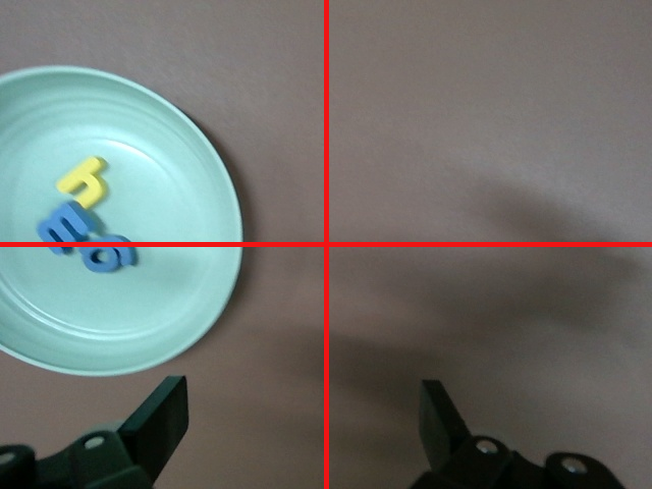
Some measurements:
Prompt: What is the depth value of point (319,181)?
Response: approximately 28.6 cm

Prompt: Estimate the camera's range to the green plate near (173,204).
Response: approximately 27.5 cm

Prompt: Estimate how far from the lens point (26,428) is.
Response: approximately 30.0 cm

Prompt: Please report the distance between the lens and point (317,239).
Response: approximately 29.4 cm

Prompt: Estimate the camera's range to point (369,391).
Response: approximately 32.3 cm

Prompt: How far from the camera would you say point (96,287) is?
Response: approximately 28.1 cm

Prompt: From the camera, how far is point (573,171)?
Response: approximately 30.3 cm

